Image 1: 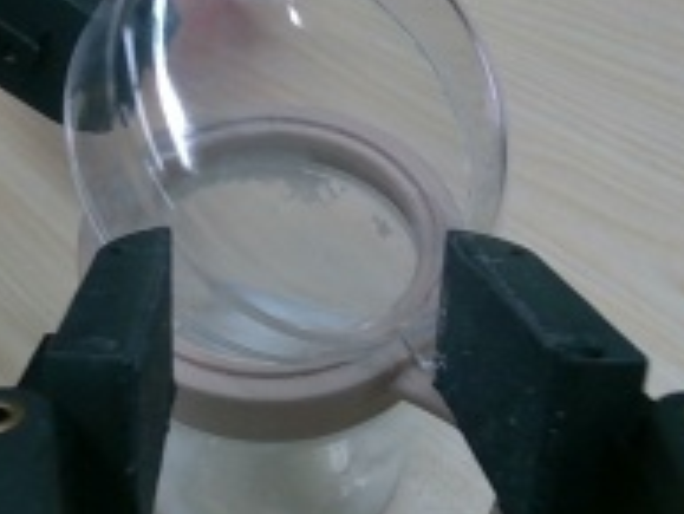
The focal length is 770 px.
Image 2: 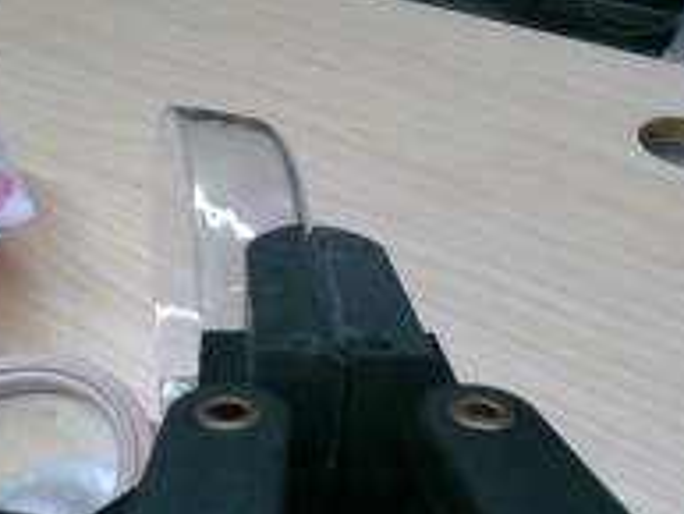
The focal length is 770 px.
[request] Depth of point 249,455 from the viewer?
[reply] ~67 millimetres
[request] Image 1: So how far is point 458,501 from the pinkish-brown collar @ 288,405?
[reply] ~103 millimetres
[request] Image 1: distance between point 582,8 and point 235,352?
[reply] ~316 millimetres
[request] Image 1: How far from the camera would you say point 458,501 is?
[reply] ~222 millimetres
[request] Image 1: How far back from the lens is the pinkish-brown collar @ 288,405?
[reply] ~138 millimetres
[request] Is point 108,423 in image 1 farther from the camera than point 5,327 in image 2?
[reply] nope
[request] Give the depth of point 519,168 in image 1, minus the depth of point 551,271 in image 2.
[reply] -63 millimetres
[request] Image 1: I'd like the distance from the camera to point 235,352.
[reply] ~136 millimetres
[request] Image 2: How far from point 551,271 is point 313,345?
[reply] ~308 millimetres
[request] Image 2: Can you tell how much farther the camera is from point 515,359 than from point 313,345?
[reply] ~253 millimetres
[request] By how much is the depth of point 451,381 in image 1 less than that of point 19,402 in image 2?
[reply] 116 millimetres
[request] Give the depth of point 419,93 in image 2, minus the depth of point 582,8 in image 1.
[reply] 99 millimetres
